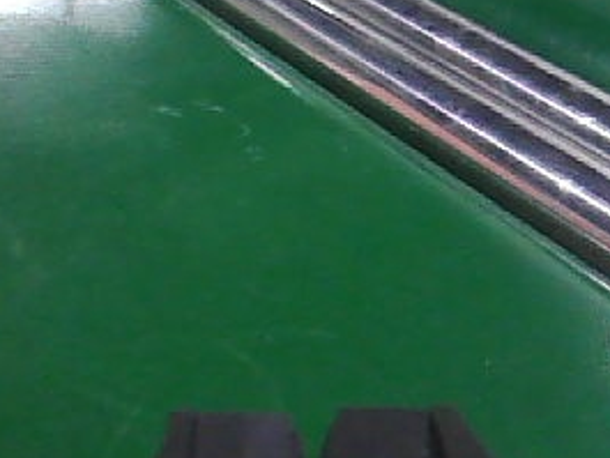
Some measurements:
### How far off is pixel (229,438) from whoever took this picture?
approx. 10.5 cm

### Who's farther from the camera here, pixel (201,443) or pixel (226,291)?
pixel (226,291)

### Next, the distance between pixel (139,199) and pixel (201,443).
approx. 25.5 cm

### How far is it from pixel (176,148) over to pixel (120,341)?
approx. 9.1 cm

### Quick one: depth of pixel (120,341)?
approx. 30.5 cm

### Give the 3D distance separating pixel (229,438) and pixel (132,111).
approx. 30.1 cm

